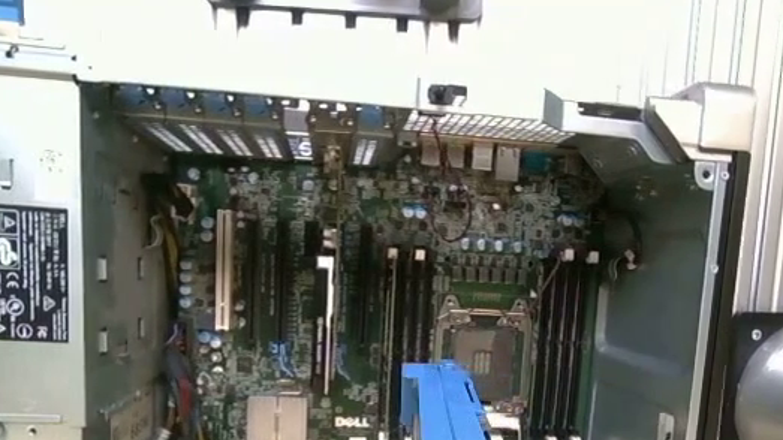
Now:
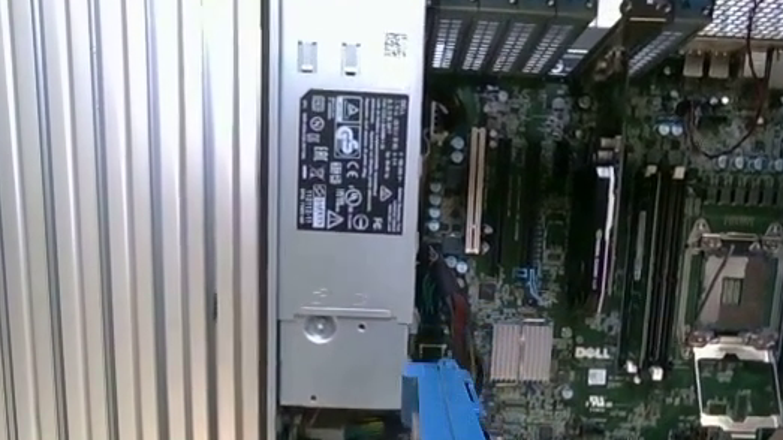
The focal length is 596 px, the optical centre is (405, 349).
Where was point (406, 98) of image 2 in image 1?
[65, 212]
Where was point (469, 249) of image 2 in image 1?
[218, 325]
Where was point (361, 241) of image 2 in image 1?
[26, 349]
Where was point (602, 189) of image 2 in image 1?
[323, 278]
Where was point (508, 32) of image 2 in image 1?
[214, 132]
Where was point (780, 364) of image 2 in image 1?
[531, 430]
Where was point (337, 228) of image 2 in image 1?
[0, 336]
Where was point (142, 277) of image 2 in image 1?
out of view
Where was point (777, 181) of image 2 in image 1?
[520, 261]
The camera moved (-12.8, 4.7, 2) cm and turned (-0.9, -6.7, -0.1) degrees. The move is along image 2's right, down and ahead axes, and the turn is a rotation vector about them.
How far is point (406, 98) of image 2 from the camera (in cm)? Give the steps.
Same point in image 1: (65, 212)
Lens distortion: small
Without the rotation = (65, 212) rotated by (0.9, 6.7, 0.1) degrees = (151, 210)
Disparity in x = 151 − 406 = -255 px
Pixels from centre = 151 − 405 = -254 px
Depth = (focal length × move right − pixels from centre × move ahead) / disparity = (596 × (-12.8) − (-254) × 2) / (-255) = (-7628.8 − (-508)) / (-255) = -7120.8 / (-255) = 27.9 cm
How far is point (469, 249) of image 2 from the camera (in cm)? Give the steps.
Same point in image 1: (218, 325)
Lens distortion: small
Without the rotation = (218, 325) rotated by (0.9, 6.7, 0.1) degrees = (292, 316)
Disparity in x = 292 − 469 = -177 px
Pixels from centre = 292 − 405 = -113 px
Depth = (focal length × move right − pixels from centre × move ahead) / disparity = (596 × (-12.8) − (-113) × 2) / (-177) = (-7628.8 − (-226)) / (-177) = -7402.8 / (-177) = 41.8 cm
